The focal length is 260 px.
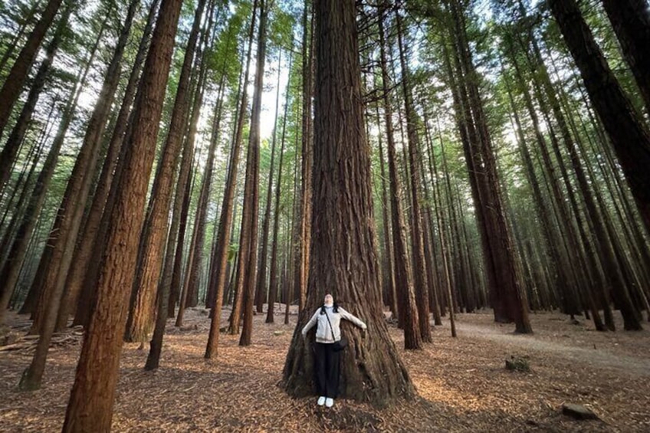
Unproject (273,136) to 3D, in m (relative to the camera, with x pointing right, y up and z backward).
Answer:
(-2.65, 4.08, -13.20)

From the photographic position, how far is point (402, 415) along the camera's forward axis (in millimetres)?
2986

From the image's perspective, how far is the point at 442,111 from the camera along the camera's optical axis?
878cm

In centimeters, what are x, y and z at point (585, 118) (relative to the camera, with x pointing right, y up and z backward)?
(1425, 537, -1412)

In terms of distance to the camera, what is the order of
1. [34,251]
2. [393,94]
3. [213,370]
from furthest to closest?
[34,251] → [393,94] → [213,370]

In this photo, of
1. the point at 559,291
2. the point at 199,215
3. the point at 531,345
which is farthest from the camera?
the point at 559,291

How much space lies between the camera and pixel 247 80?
22.9 feet

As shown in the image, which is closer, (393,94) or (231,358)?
(231,358)

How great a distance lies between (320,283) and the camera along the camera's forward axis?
3809 millimetres

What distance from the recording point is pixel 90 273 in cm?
916

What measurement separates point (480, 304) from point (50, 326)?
96.7 feet

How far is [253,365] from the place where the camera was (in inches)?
207

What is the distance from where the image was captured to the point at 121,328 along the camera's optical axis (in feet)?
8.05

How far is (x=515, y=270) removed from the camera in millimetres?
9883

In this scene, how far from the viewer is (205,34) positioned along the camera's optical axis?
23.5 feet

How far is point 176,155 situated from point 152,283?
3.91m

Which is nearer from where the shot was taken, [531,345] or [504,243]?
[531,345]

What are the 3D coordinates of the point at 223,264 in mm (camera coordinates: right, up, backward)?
(-2394, -1120, -6078)

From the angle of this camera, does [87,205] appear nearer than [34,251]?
Yes

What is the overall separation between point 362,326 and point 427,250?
37.9ft

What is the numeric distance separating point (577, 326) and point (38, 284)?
25.0 metres

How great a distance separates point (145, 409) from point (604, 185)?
33.0 m

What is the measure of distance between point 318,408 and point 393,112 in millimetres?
8046
